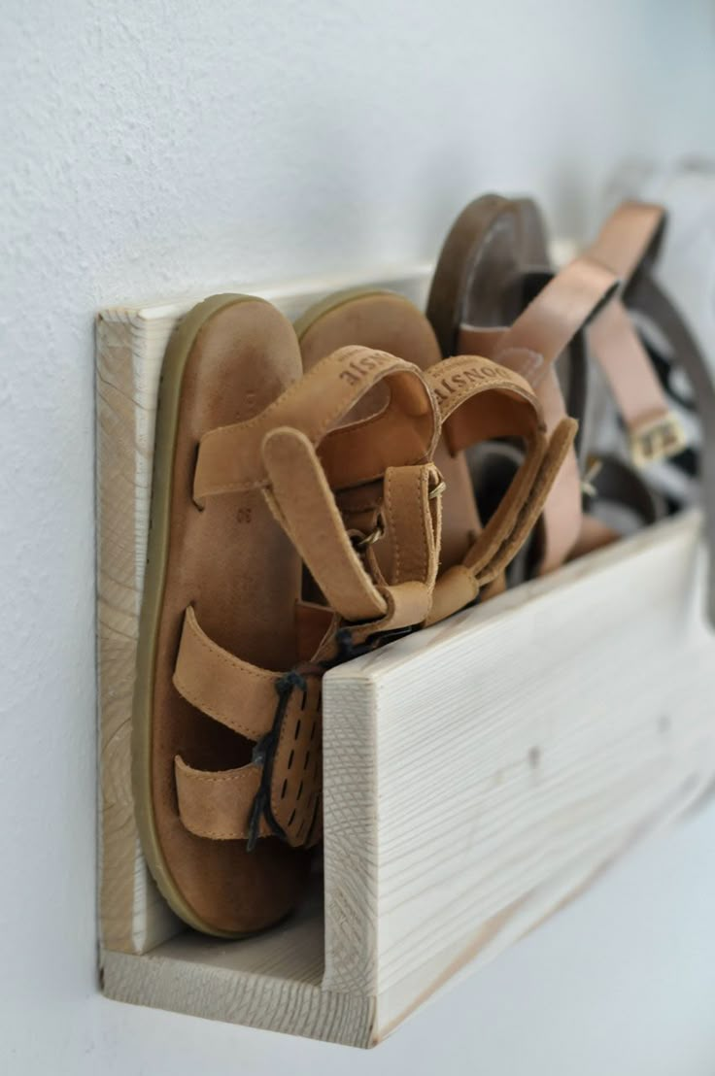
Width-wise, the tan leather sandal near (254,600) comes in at 85 millimetres.
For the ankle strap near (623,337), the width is 19 millimetres.
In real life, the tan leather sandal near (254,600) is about 185 millimetres long.
